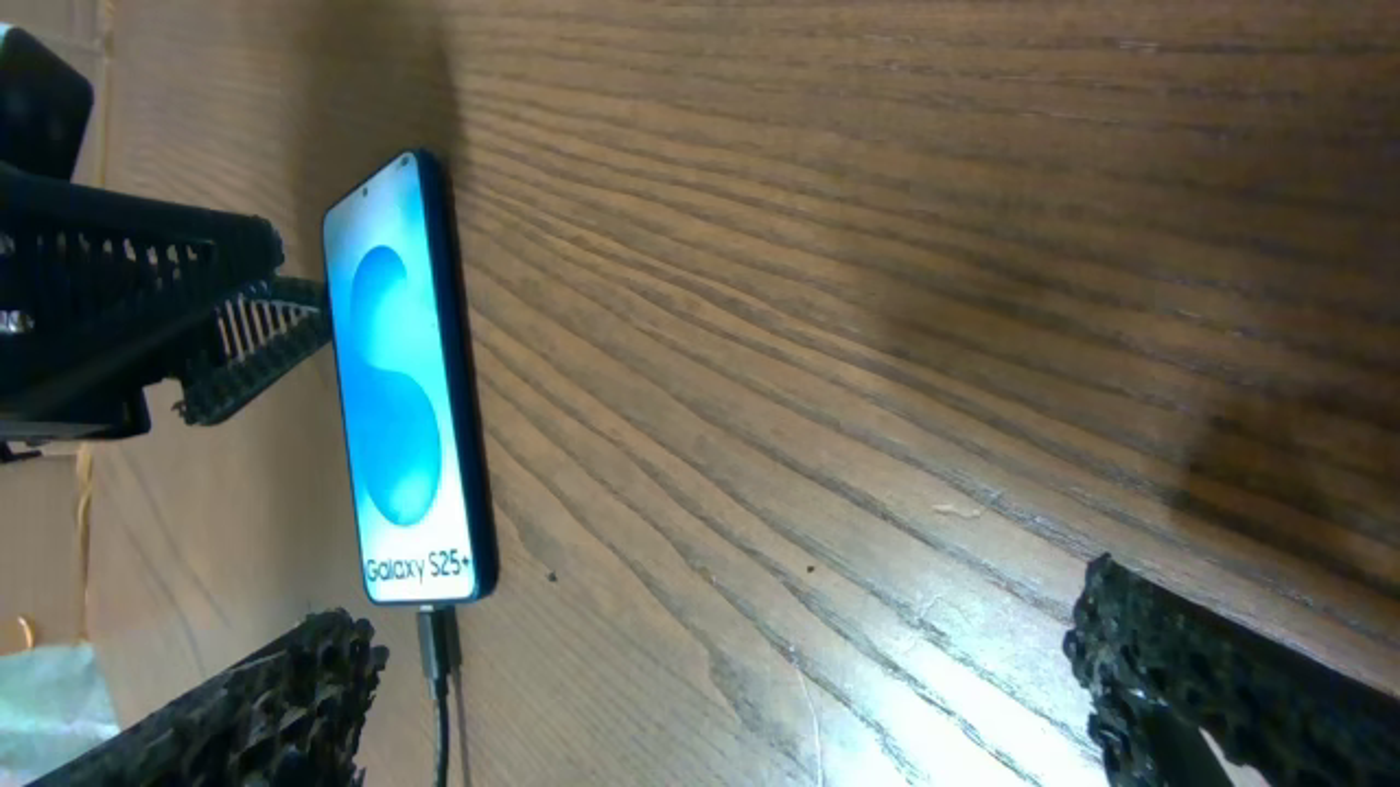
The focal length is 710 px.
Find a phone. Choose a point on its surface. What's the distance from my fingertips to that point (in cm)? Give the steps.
Where the fingertips would meet: pixel (691, 650), depth ≈ 9.5 cm
Phone: pixel (410, 414), depth ≈ 25.2 cm
Forward = object depth - fingertip depth = 25.2 - 9.5 = 15.7 cm
Right of the fingertips ≈ -10.1 cm
Down from the fingertips ≈ -2.6 cm
Distance = √(forward² + right² + down²) = √(15.7² + (-10.1)² + (-2.6)²) = 18.8 cm
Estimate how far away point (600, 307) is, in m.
0.198
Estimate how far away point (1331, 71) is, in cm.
9.8
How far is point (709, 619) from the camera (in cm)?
17.3
